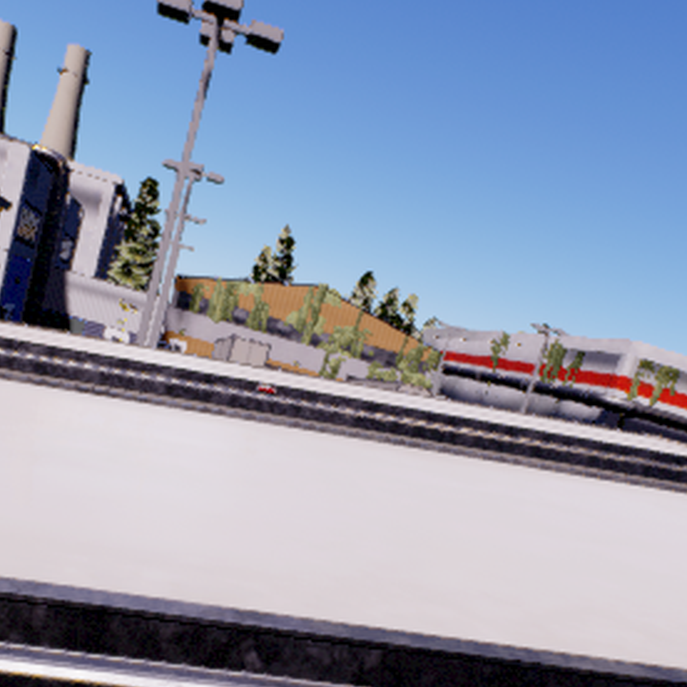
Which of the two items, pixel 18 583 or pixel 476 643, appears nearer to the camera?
pixel 18 583

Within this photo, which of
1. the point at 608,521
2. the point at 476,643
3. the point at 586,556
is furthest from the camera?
the point at 608,521

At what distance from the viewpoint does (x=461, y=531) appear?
82.7 inches

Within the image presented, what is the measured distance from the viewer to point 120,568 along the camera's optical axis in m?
1.23

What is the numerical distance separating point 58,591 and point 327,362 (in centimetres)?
7013

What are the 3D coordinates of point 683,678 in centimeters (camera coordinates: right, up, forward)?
(51, -51, 121)

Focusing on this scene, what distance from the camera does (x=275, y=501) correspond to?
6.57ft

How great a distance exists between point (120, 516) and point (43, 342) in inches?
203

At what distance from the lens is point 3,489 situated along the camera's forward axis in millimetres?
1578

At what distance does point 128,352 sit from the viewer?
280 inches

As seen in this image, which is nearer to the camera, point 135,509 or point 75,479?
point 135,509

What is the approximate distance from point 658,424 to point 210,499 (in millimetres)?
60396

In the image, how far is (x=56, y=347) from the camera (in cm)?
570

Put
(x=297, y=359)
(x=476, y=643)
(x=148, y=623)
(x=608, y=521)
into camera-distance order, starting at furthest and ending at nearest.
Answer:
(x=297, y=359)
(x=608, y=521)
(x=476, y=643)
(x=148, y=623)

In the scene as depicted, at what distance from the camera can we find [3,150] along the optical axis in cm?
3840

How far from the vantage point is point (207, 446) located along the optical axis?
8.79ft

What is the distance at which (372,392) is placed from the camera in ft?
26.8

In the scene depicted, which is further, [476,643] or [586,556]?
[586,556]

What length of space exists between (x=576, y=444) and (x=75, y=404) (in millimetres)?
4660

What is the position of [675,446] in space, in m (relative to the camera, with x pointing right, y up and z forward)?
(3.35, -1.14, 8.57)

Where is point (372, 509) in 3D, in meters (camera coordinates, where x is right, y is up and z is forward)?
(0.07, -0.46, 2.16)

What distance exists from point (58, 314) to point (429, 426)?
4424 cm

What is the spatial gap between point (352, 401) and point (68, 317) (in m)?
44.0
